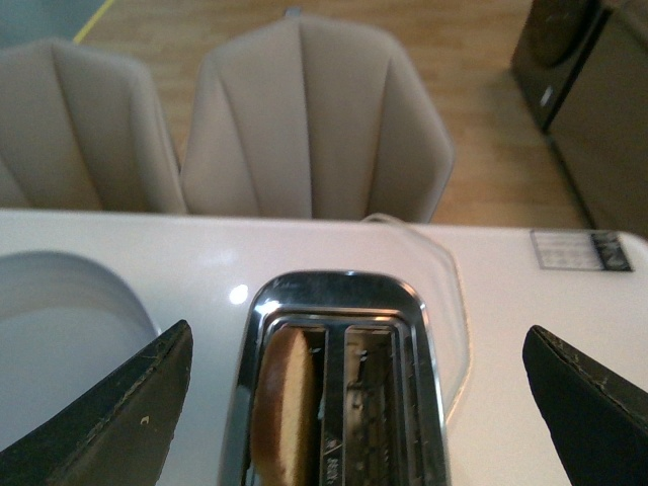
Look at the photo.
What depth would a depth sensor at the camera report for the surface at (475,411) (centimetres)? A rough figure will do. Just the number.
47
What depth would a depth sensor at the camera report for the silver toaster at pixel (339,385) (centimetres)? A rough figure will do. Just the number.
30
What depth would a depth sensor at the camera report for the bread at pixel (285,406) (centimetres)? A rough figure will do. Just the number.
26
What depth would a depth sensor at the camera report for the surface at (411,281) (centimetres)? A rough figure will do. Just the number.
57
